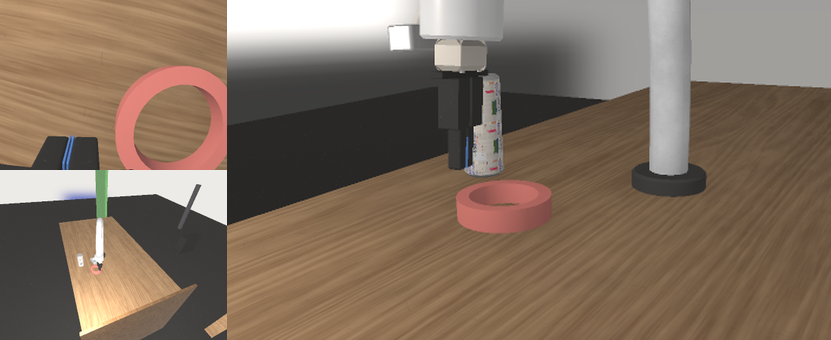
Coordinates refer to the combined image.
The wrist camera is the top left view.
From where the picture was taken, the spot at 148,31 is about 17 centimeters away.
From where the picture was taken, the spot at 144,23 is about 17 centimeters away.
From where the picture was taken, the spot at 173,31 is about 18 centimeters away.
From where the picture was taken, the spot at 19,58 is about 18 centimeters away.
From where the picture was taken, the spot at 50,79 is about 18 centimeters away.
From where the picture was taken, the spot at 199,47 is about 18 centimeters away.
